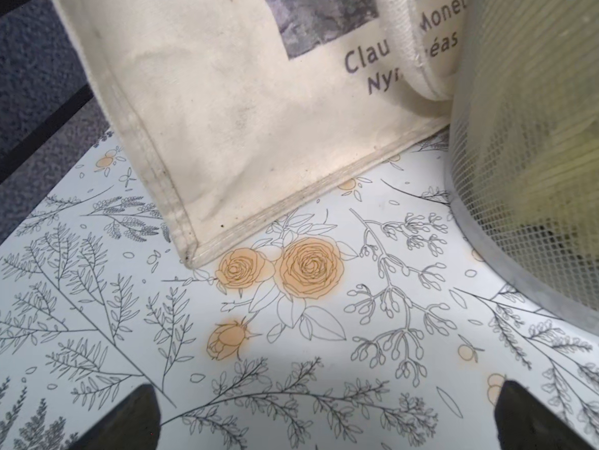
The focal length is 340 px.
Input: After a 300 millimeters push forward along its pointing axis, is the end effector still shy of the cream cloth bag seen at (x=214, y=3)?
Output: no
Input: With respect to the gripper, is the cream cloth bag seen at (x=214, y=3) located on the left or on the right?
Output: Confirmed: left.
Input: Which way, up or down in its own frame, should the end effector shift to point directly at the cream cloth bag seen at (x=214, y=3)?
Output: Move up.
